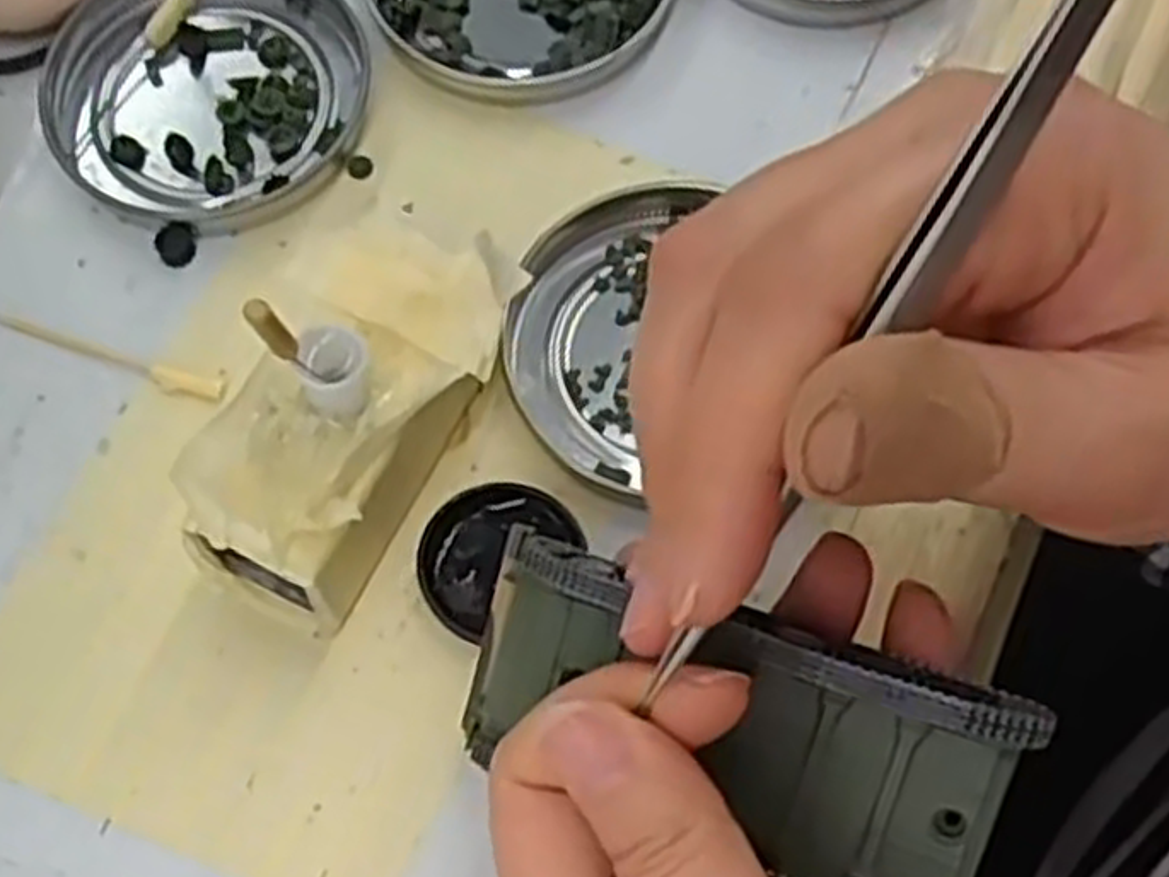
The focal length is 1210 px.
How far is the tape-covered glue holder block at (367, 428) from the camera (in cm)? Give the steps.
Opposite edges: (483, 232), (264, 604)
Actual size ≈ 9.0 cm
Apparent size = √((483 - 264)² + (604 - 232)²) = 432 px
Depth = focal length × actual size / apparent size = 1210 × 9.0 / 432 = 25.2 cm
